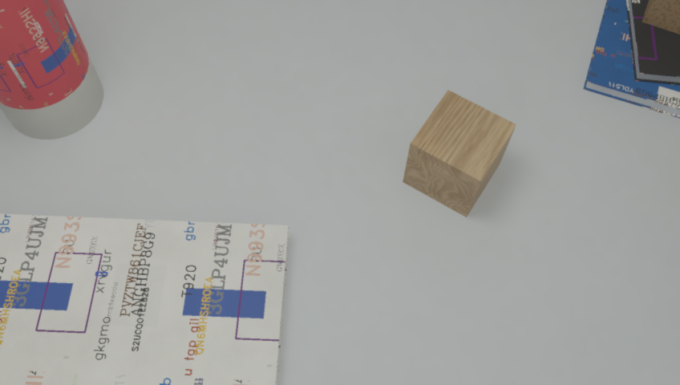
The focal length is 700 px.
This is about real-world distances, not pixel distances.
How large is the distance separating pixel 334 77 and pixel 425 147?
0.427 ft

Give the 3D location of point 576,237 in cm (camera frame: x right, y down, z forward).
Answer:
(17.1, 3.2, 50.6)

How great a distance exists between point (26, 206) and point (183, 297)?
0.15 metres

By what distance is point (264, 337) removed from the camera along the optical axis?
17.78 inches

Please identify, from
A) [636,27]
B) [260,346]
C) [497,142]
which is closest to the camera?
[260,346]

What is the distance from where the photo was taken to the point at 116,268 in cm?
47.3

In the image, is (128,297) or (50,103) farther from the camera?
(50,103)

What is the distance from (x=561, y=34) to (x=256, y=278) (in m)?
0.34

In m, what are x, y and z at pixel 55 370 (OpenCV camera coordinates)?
(-0.179, 0.112, 0.439)

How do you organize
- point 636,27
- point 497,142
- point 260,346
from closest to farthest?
point 260,346 < point 497,142 < point 636,27

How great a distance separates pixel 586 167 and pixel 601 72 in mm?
86

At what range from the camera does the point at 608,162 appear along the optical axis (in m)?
0.54

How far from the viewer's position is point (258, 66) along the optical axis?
576 millimetres

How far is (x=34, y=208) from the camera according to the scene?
511 mm

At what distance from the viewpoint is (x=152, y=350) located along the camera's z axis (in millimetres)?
447

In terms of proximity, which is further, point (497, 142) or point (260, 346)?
point (497, 142)

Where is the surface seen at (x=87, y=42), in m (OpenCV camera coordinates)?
(-0.211, -0.125, 0.585)

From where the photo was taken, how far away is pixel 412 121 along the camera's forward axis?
552 millimetres

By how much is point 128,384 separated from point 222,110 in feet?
0.73

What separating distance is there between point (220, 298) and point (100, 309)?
0.08 m

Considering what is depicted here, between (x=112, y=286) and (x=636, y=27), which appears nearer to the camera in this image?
(x=112, y=286)

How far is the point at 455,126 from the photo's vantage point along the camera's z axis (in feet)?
1.59

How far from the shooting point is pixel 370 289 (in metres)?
0.48
